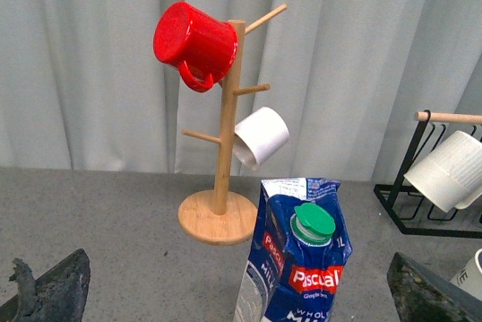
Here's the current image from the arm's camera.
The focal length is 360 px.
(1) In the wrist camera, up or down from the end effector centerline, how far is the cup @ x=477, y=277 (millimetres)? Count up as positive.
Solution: -196
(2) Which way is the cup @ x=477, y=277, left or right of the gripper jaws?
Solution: right
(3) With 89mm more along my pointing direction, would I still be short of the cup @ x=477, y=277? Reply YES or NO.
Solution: YES
